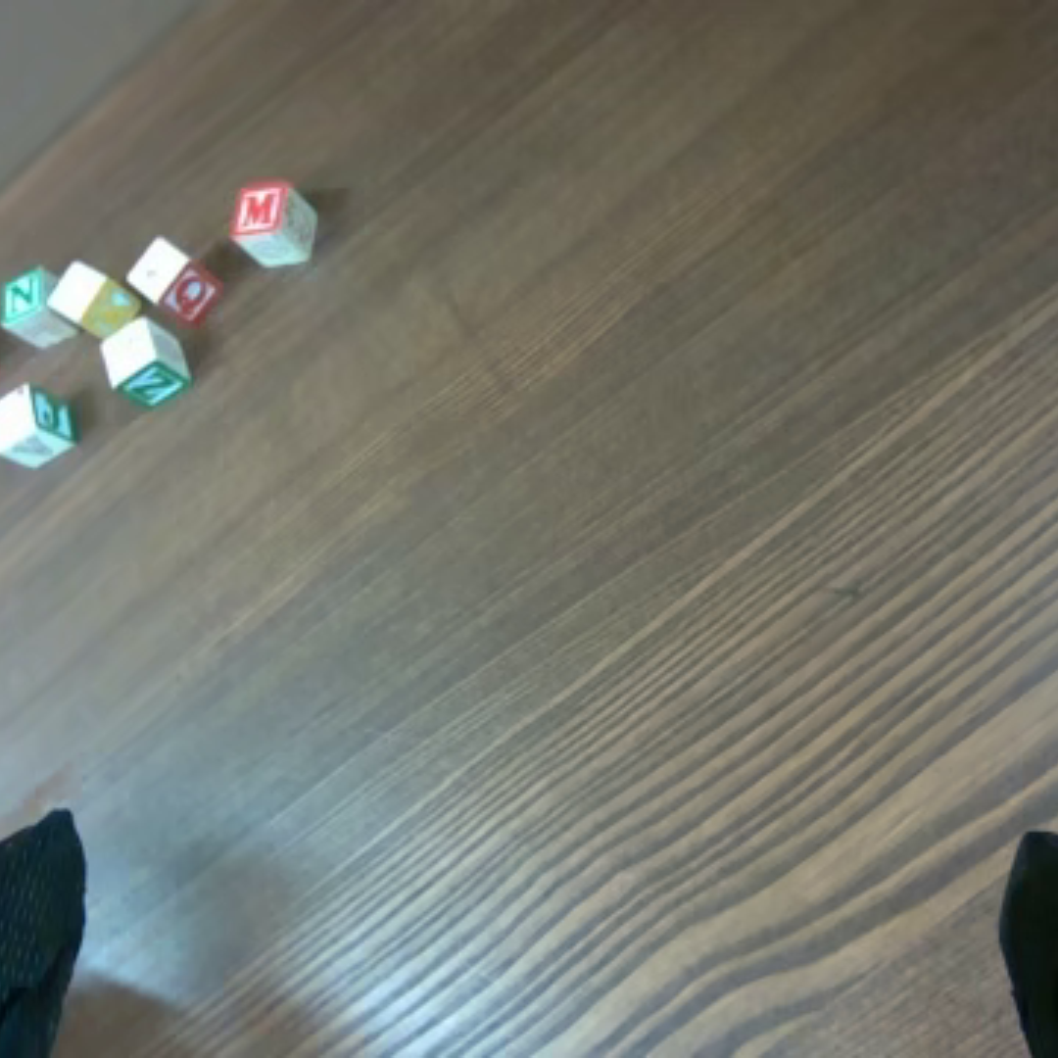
Can you confirm whether the numbered block at (x=274, y=218) is narrower than 0.08 metres?
yep
which direction does the numbered block at (x=274, y=218) have to move sideways to be centered in the pic?
right
